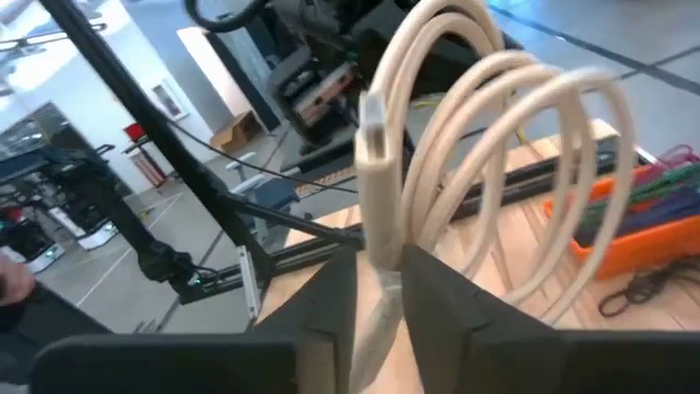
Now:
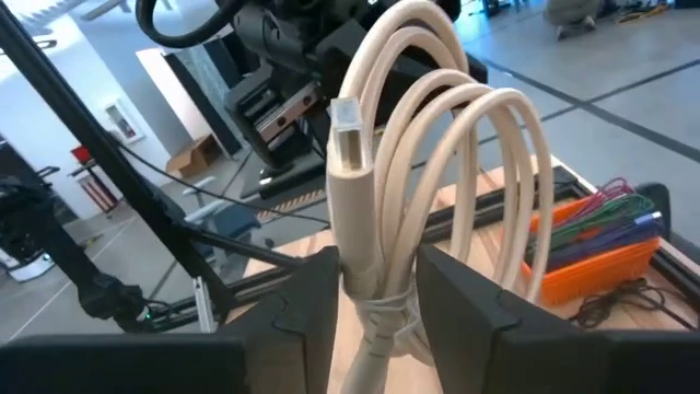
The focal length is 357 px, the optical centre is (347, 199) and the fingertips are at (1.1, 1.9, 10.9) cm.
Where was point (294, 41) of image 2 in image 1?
[331, 19]
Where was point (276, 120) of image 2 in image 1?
[313, 100]
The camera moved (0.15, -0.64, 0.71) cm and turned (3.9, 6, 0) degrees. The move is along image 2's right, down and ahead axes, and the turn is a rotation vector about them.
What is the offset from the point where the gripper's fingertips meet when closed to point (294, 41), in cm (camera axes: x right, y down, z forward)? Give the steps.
In image 1: (331, 19)
Lens distortion: small
Corrected for the turn = (331, 19) rotated by (-3.9, -6, 0) degrees = (294, 47)
Shift in y = 47 - 41 = 6 px, too small to triangulate
Depth by eye: about 21.4 cm
Right of the camera = (x - centre x) * depth / focal length = (294 - 347) * 21.4 / 357 = -3.2 cm
Down from the camera = (y - centre y) * depth / focal length = (41 - 199) * 21.4 / 357 = -9.5 cm
From the fingertips = (right, down, depth) - fingertips = (-3.2, -9.5, 21.4) - (1.1, 1.9, 10.9) = (-4.3, -11.4, 10.5) cm
Between the fingers? no
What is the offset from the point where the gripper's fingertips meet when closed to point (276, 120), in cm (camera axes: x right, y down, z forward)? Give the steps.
In image 1: (313, 100)
Lens distortion: small
Corrected for the turn = (313, 100) rotated by (-3.9, -6, 0) degrees = (276, 124)
Shift in y = 124 - 120 = 4 px, too small to triangulate
Depth by eye: about 19.9 cm
Right of the camera = (x - centre x) * depth / focal length = (276 - 347) * 19.9 / 357 = -4.0 cm
Down from the camera = (y - centre y) * depth / focal length = (120 - 199) * 19.9 / 357 = -4.4 cm
From the fingertips = (right, down, depth) - fingertips = (-4.0, -4.4, 19.9) - (1.1, 1.9, 10.9) = (-5.1, -6.3, 9.0) cm
Between the fingers? no
